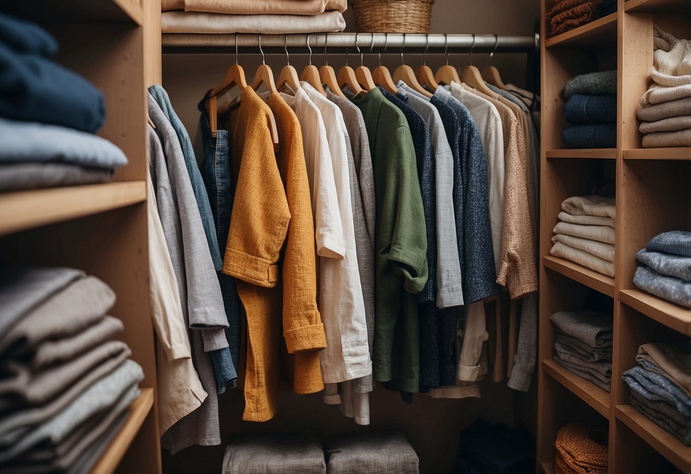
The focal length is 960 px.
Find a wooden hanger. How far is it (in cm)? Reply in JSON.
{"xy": [224, 88], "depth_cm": 272.9}
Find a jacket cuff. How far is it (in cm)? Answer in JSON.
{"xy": [250, 268], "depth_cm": 243.9}
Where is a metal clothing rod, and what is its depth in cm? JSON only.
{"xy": [347, 44], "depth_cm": 277.8}
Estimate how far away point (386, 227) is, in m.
2.55
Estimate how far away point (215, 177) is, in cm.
259.7
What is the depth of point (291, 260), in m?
2.46
